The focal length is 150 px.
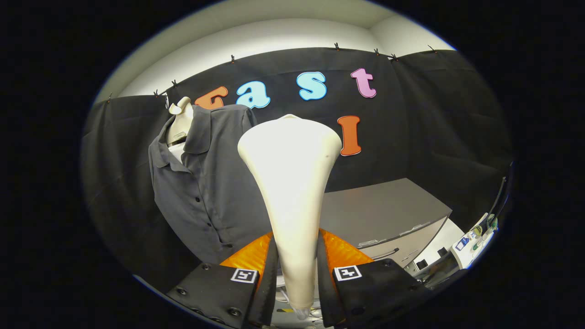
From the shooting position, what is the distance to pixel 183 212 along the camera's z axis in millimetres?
377

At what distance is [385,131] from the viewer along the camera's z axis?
107.2 cm

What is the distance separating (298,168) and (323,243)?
75 mm

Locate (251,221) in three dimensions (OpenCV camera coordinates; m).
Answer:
(-0.130, 0.169, 0.400)

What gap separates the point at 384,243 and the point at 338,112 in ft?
3.345

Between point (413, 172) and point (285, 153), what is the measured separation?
1.497 m

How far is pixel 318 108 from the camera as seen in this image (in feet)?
3.273

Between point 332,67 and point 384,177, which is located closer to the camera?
point 332,67

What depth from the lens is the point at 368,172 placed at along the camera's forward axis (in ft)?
3.899

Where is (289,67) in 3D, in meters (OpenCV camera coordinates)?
(-0.047, -0.904, 0.877)

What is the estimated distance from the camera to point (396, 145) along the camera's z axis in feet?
3.621

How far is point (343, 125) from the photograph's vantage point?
41.44 inches

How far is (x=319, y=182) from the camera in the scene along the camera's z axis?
4.79 inches

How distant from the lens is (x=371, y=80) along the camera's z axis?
0.918 m

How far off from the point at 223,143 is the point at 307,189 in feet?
1.071

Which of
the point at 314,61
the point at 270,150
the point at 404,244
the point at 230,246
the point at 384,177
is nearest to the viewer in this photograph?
the point at 270,150

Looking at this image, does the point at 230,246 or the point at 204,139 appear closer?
the point at 204,139

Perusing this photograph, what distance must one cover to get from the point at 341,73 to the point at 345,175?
971 mm

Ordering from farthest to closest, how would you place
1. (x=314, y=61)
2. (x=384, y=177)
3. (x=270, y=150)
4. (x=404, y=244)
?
1. (x=384, y=177)
2. (x=314, y=61)
3. (x=404, y=244)
4. (x=270, y=150)

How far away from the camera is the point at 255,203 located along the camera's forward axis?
388 millimetres

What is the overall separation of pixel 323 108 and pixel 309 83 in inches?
9.75

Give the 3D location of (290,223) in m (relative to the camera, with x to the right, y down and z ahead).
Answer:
(-0.004, 0.048, 0.112)

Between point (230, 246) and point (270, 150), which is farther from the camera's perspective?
point (230, 246)
